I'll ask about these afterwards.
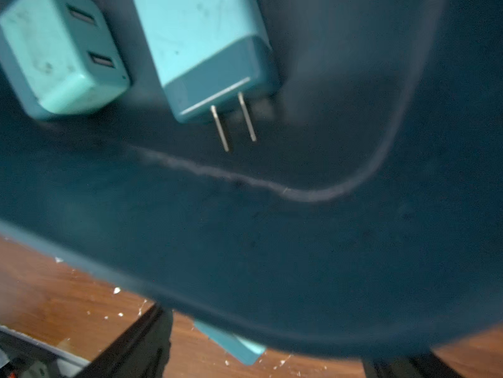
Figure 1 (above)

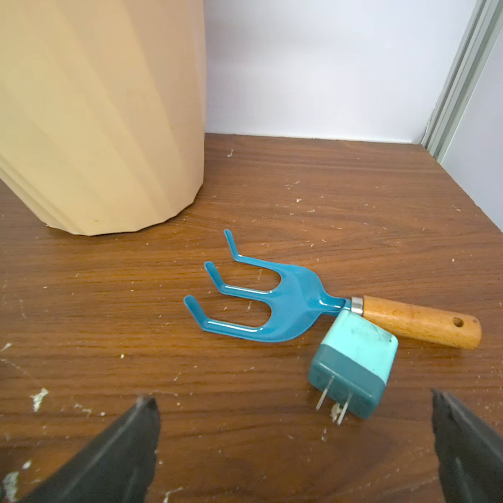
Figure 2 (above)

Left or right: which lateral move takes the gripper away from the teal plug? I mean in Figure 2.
left
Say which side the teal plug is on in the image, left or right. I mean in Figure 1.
left
